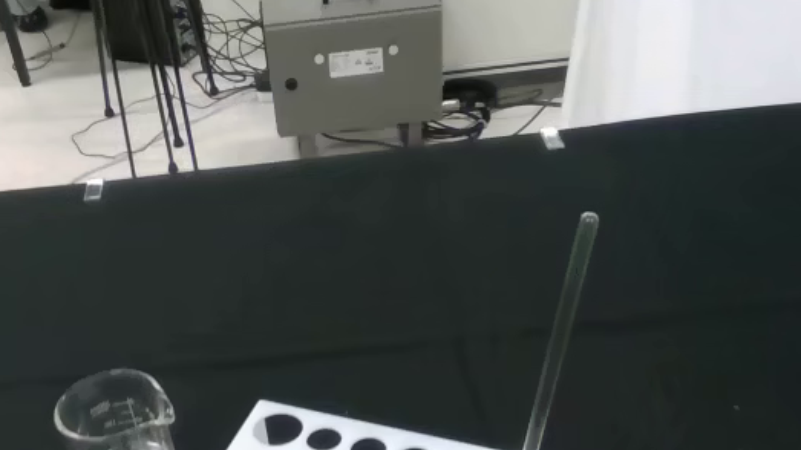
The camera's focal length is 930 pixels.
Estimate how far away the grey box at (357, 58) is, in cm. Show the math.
True size ≈ 43.6 cm
Endpoints: (268, 70), (441, 47)
Size in the image = √((441 − 268)² + (70 − 47)²) = 175 px
Depth = focal length × true size / size in the image = 930 × 43.6 / 175 = 231.7 cm
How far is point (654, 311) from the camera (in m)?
0.772
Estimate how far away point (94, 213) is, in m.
0.979
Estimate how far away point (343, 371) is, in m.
0.746
